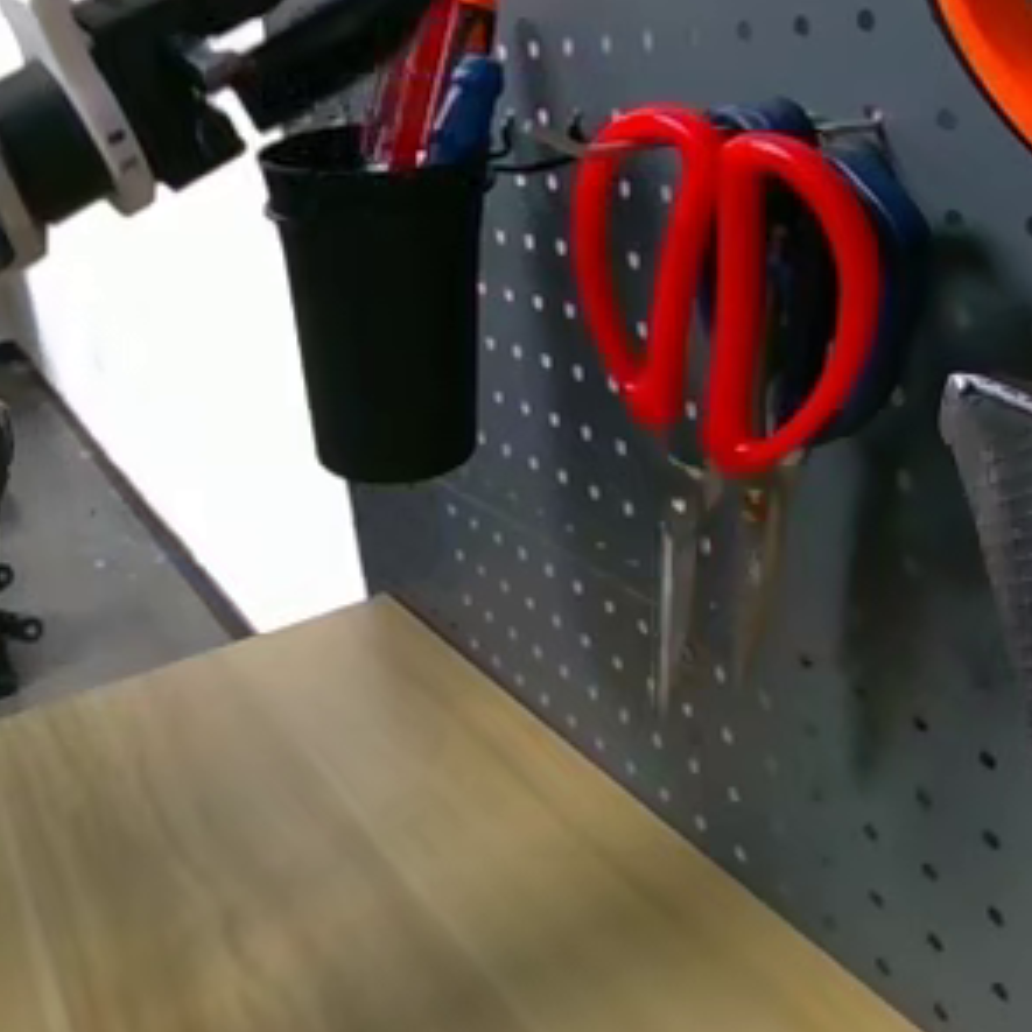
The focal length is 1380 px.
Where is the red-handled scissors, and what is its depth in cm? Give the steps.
Pixel: (729, 180)
Opposite edges: (727, 131), (727, 474)
Apparent size = 474 - 131 = 343 px
True size ≈ 8.9 cm
Distance = focal length · true size / apparent size = 1380 · 8.9 / 343 = 35.8 cm
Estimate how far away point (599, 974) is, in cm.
47.9
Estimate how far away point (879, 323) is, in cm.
32.2
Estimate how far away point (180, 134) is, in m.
0.403
